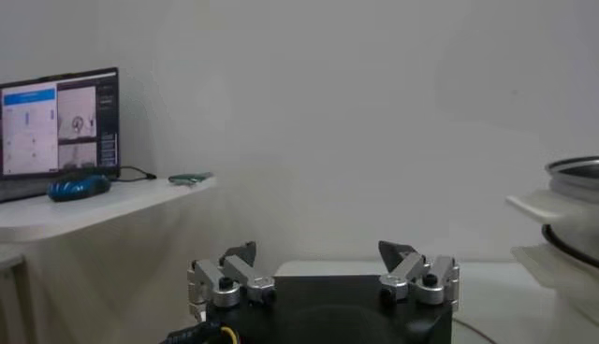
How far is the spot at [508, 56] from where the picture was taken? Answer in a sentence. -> The spot at [508, 56] sits about 55.1 cm away.
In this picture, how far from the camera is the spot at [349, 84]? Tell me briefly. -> Close to 62.4 cm.
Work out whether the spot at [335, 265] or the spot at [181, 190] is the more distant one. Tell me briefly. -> Probably the spot at [335, 265].
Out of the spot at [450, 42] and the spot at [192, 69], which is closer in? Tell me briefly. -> The spot at [450, 42], by the look of it.
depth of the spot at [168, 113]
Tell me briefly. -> About 73.0 cm from the camera.
